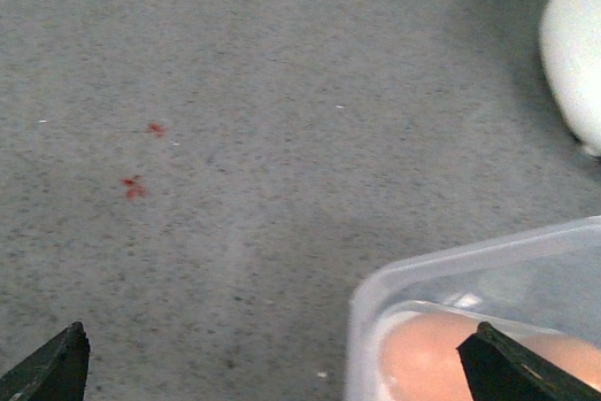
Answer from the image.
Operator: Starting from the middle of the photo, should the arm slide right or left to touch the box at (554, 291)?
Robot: right
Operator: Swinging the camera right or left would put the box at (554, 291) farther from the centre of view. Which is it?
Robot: left
